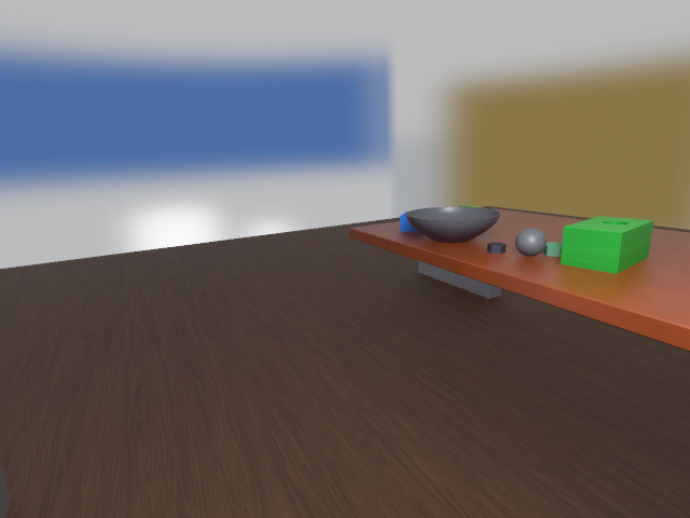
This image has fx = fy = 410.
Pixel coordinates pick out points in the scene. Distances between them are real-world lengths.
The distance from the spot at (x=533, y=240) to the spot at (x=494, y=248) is 0.082 meters.
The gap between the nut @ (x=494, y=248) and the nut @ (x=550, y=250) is 0.071 meters.
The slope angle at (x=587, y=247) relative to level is 90 deg.
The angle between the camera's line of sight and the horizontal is 14 deg.
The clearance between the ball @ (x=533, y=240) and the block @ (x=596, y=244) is 0.041 meters.
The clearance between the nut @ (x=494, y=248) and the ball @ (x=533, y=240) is 0.024 meters.
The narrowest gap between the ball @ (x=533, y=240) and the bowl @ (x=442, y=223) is 0.084 meters.
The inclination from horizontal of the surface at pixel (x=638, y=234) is 90 deg.
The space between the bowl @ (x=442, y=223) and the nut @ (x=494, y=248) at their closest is 0.045 meters.
